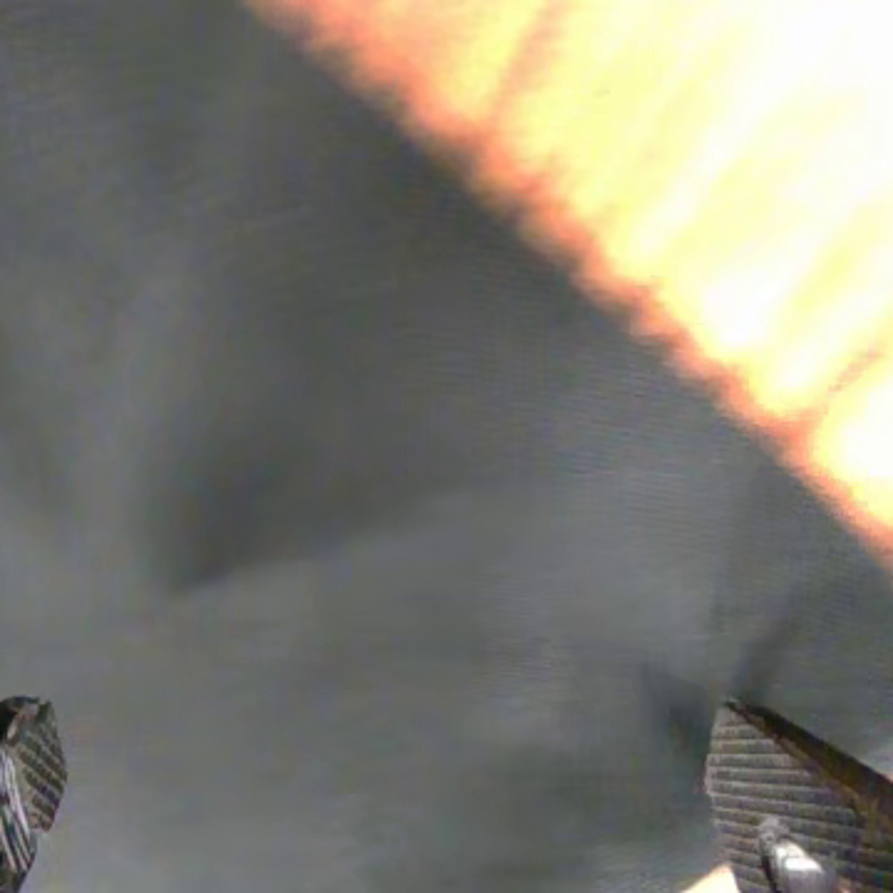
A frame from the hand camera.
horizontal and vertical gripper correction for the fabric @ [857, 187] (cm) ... right 4.5, up 6.2
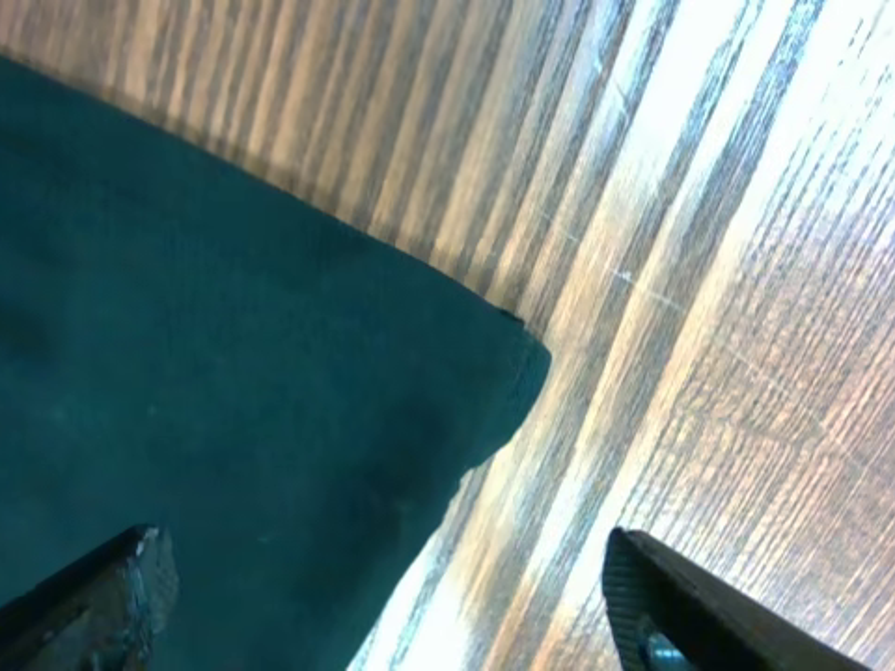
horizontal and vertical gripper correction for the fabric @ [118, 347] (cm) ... left 6.5, up 0.8
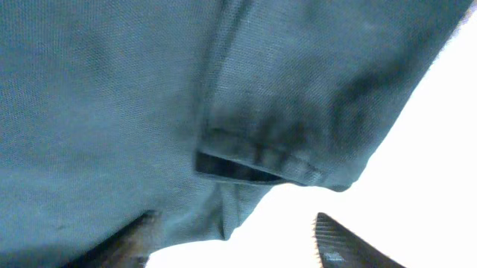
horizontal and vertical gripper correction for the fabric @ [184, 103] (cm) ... left 2.3, up 3.8
